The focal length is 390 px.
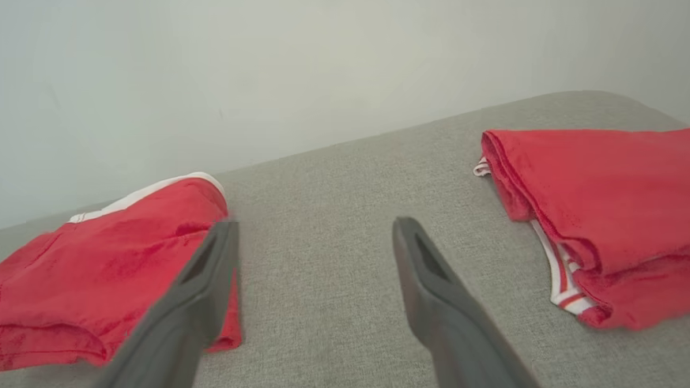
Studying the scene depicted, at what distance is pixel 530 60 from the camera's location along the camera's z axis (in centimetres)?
60.0

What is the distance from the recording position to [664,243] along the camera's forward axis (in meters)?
0.198

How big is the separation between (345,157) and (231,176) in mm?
140

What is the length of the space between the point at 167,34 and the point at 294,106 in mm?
203

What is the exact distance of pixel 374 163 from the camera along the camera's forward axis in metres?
0.399

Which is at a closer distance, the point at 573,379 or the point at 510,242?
the point at 573,379

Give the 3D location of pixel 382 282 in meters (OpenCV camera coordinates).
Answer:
(0.024, 0.059, 0.255)

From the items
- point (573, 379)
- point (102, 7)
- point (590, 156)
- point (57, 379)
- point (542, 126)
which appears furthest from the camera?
point (102, 7)

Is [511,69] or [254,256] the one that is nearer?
[254,256]

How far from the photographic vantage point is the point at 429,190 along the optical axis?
33.3 cm

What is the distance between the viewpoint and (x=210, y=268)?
8.8cm

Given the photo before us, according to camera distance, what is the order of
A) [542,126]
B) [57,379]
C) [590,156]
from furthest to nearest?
[542,126] > [590,156] > [57,379]

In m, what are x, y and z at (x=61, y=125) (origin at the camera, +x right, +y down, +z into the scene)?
(-0.449, -0.110, 0.596)

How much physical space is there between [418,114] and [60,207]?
63.7cm

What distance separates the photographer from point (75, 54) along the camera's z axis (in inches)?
21.71

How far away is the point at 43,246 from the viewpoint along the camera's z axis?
0.280m

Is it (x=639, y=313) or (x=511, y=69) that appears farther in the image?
(x=511, y=69)

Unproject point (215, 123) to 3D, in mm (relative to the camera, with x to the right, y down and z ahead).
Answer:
(-206, -111, 613)

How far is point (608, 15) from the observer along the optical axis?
579mm

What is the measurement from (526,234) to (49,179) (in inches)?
28.74

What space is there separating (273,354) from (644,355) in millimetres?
196

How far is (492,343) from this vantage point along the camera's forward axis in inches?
2.73

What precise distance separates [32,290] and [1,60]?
51.0cm
